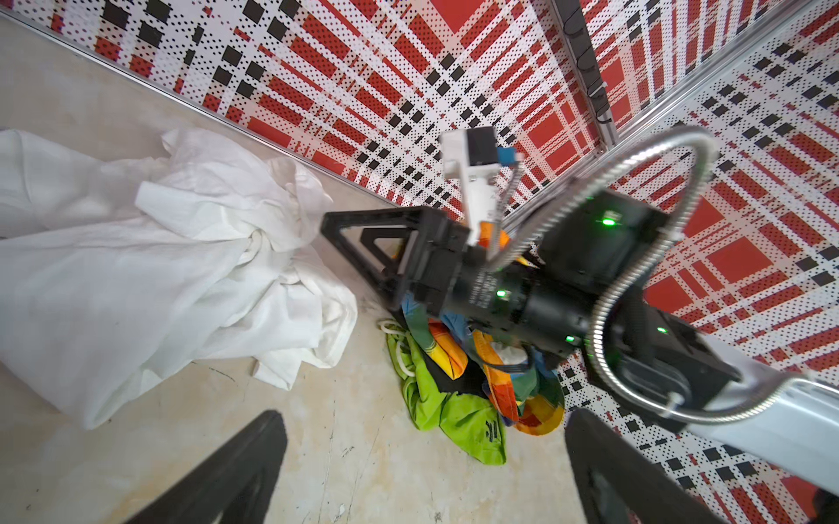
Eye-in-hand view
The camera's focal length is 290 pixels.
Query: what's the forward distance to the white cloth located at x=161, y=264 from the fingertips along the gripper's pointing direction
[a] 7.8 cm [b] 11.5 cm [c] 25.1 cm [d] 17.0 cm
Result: b
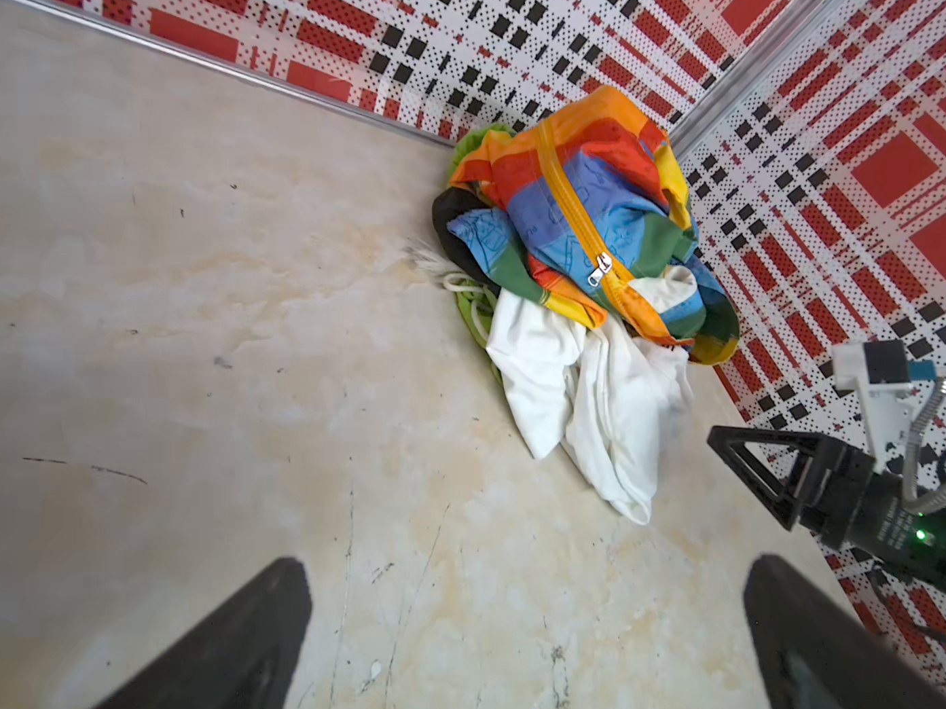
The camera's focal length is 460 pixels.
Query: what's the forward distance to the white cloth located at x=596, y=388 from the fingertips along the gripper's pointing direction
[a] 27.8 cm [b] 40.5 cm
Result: a
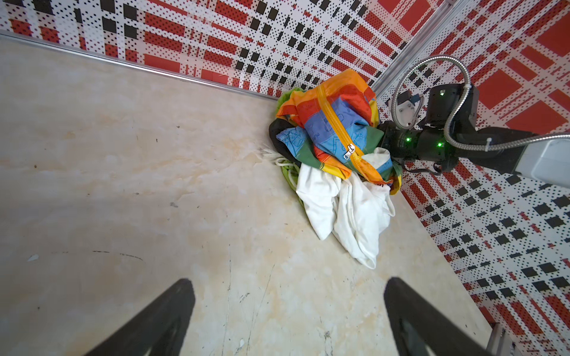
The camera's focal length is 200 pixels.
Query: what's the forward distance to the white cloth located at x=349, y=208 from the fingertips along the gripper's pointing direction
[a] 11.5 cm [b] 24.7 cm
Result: b
